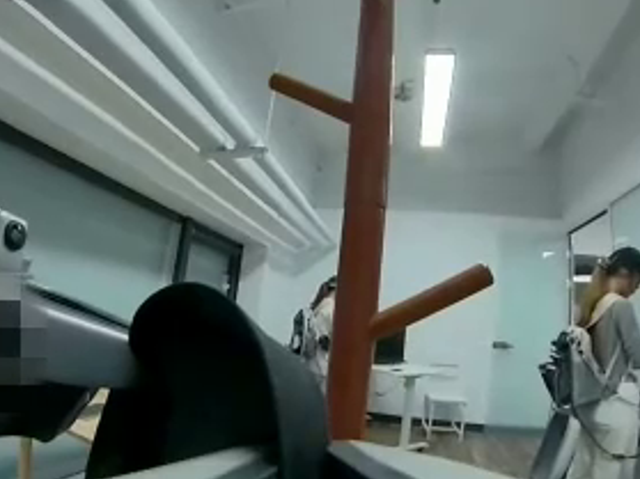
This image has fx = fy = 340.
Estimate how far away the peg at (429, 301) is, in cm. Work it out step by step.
Real span ~ 9.1 cm
Endpoints: (371, 331), (490, 272)
Apparent span = sqrt((490 - 371)**2 + (331 - 272)**2) = 133 px
Distance = focal length * real span / apparent span = 340 * 9.1 / 133 = 23.3 cm
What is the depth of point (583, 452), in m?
1.319
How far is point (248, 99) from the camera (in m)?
2.732
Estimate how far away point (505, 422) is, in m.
3.481
